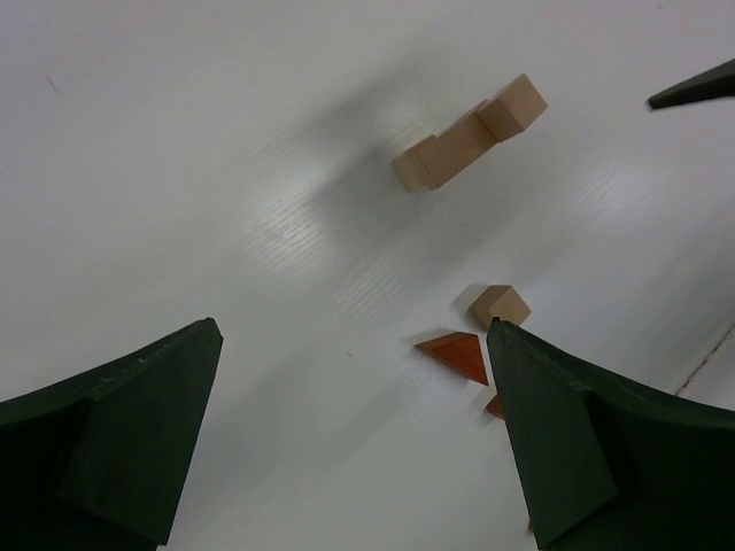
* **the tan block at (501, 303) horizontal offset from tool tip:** 10.9 centimetres to the right
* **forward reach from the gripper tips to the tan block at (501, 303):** 12.8 centimetres
